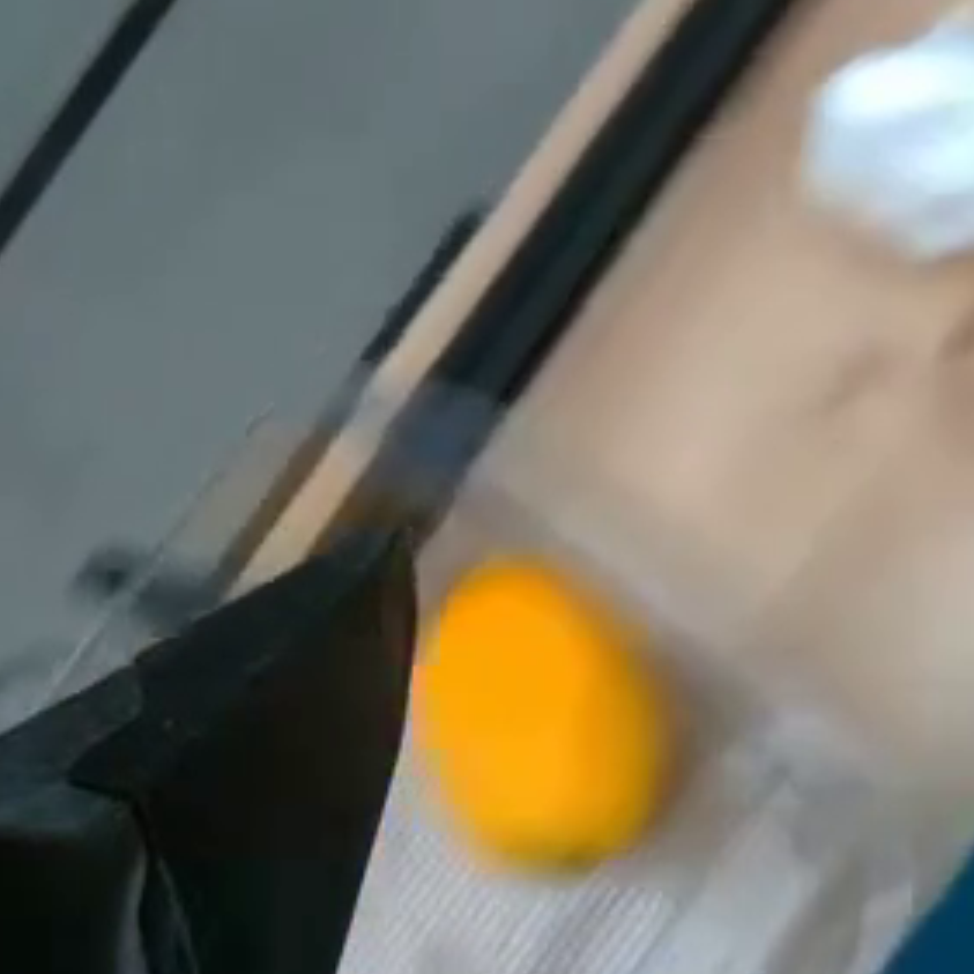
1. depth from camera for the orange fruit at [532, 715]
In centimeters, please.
24.6 cm, roughly.
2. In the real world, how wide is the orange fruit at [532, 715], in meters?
About 0.056 m across.
